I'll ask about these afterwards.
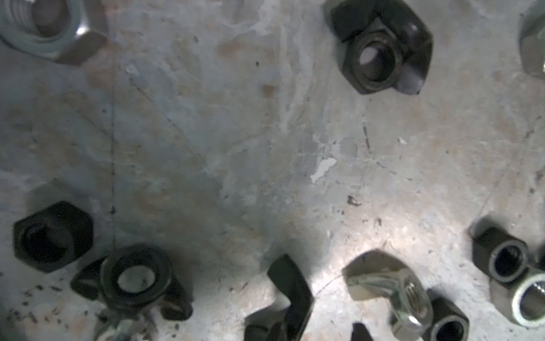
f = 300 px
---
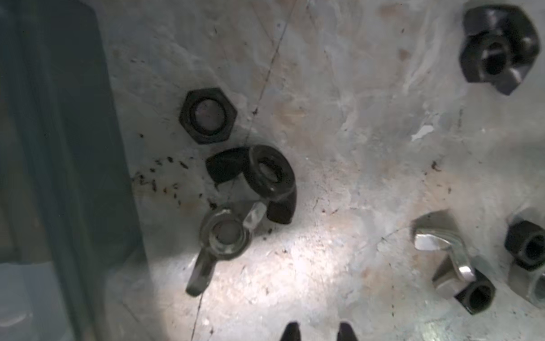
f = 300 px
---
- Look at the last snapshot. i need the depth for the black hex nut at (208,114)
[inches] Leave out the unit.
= 4.6
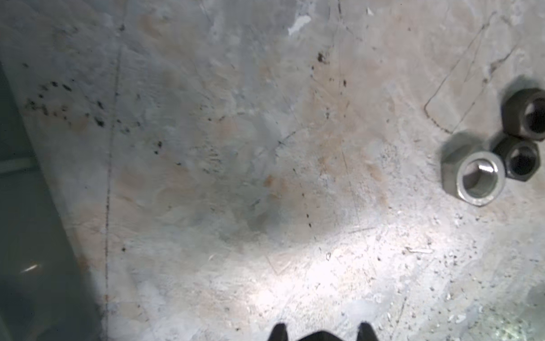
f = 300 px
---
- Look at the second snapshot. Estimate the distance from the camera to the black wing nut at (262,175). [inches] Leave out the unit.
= 4.2
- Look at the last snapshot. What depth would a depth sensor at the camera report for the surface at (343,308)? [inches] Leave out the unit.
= 5.9
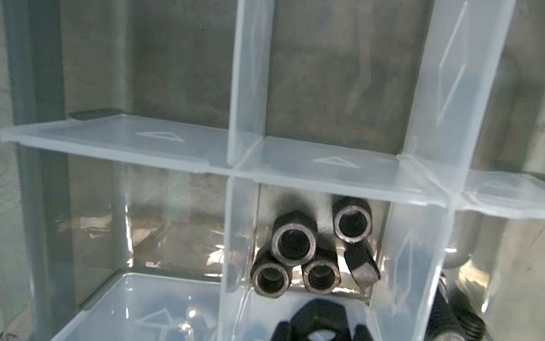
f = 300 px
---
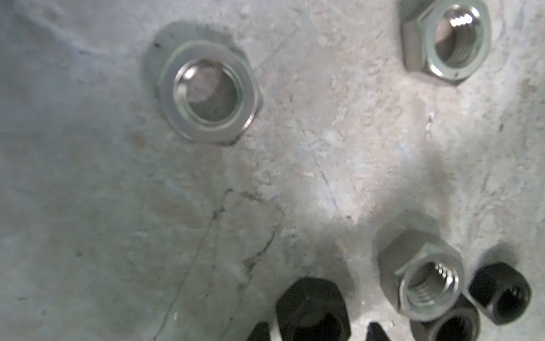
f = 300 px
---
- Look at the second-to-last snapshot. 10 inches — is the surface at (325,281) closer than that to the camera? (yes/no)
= yes
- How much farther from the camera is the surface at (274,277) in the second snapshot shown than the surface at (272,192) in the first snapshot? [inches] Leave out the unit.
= 0.9
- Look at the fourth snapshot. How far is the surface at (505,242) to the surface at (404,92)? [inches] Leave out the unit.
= 3.5
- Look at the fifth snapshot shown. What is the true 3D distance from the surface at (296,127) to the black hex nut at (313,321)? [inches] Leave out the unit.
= 2.2
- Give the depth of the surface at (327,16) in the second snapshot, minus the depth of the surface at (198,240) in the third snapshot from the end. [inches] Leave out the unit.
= -1.4
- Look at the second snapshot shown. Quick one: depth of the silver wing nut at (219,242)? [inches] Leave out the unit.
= 4.9
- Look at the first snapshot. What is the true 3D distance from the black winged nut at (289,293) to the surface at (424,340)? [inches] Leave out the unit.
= 2.4
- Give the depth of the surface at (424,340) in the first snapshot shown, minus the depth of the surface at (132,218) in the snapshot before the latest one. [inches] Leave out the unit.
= -1.5
